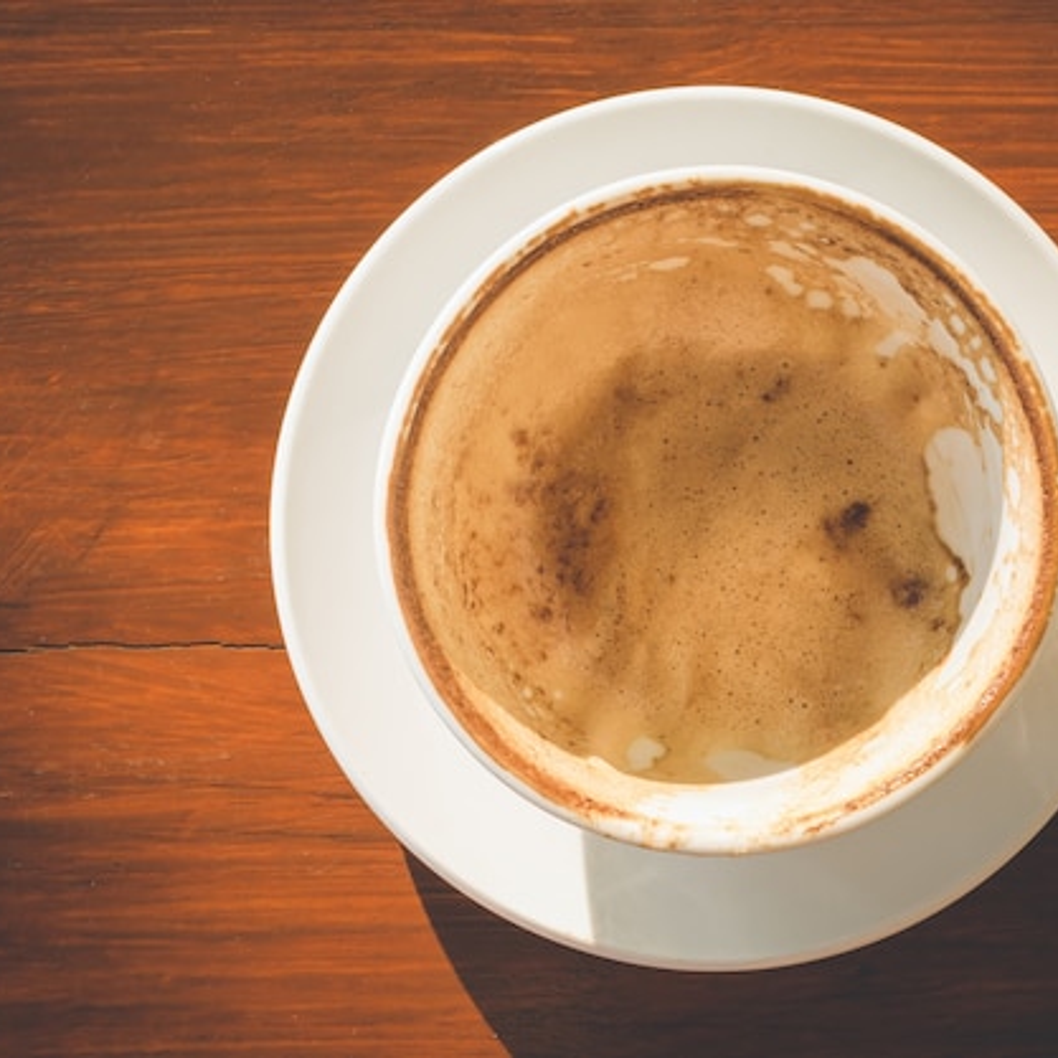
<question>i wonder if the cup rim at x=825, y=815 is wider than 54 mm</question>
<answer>Yes.</answer>
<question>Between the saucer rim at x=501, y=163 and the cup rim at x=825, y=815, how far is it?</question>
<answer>I'd say 117 mm.</answer>
